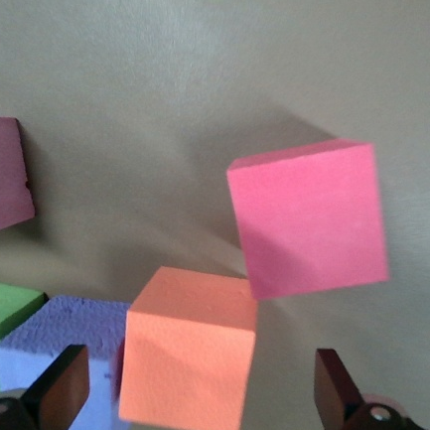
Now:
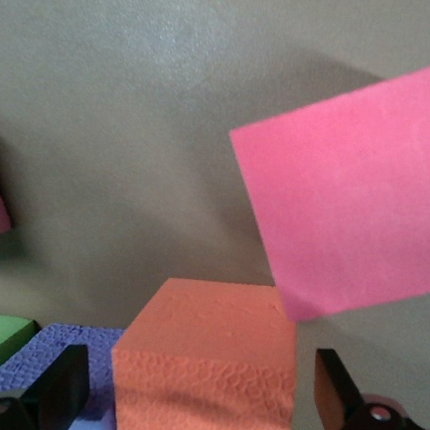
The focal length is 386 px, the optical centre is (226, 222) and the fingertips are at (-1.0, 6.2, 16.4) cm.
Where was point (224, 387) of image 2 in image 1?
[206, 343]
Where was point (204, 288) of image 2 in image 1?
[189, 276]
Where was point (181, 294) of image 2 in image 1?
[172, 279]
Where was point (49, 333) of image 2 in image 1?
[57, 302]
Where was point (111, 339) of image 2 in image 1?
[109, 308]
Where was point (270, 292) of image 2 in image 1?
[238, 282]
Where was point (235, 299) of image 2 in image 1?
[213, 285]
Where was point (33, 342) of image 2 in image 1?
[45, 308]
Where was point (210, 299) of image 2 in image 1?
[194, 284]
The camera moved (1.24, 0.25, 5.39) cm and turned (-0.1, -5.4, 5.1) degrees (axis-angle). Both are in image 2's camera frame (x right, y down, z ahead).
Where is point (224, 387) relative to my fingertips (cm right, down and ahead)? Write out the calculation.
In image 1: (206, 343)
Lens distortion: small
Without the rotation = (206, 343) rotated by (0.1, 5.4, -5.1) degrees = (253, 342)
Parallax in y = 342 - 387 = -45 px
Pixels from centre = 342 - 222 = 120 px
Depth = (focal length · move down - pixels from centre · move ahead) / parallax = (386 · 0.25 - 120 · 5.39) / (-45) = (96.5 - 646.8) / (-45) = -550.3 / (-45) = 12.2 cm
Right of the camera = (x - centre x) · depth / focal length = (224 - 226) · 12.2 / 386 = -0.1 cm
Down from the camera = (y - centre y) · depth / focal length = (387 - 222) · 12.2 / 386 = 5.2 cm
From the fingertips = (right, down, depth) - fingertips = (-0.1, 5.2, 12.2) - (-1.0, 6.2, 16.4) = (0.9, -1.0, -4.2) cm
Between the fingers? maybe
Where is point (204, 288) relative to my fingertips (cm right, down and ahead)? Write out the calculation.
In image 1: (189, 276)
Lens distortion: small
Without the rotation = (189, 276) rotated by (0.1, 5.4, -5.1) degrees = (230, 277)
Parallax in x = 230 - 204 = 26 px
Pixels from centre = 230 - 226 = 4 px
Depth = (focal length · move right - pixels from centre · move ahead) / parallax = (386 · 1.24 - 4 · 5.39) / 26 = (478.64 - 21.56) / 26 = 457.08 / 26 = 17.6 cm
Right of the camera = (x - centre x) · depth / focal length = (204 - 226) · 17.6 / 386 = -1.0 cm
Down from the camera = (y - centre y) · depth / focal length = (288 - 222) · 17.6 / 386 = 3.0 cm
From the fingertips = (right, down, depth) - fingertips = (-1.0, 3.0, 17.6) - (-1.0, 6.2, 16.4) = (0.0, -3.2, 1.2) cm
Between the fingers? no
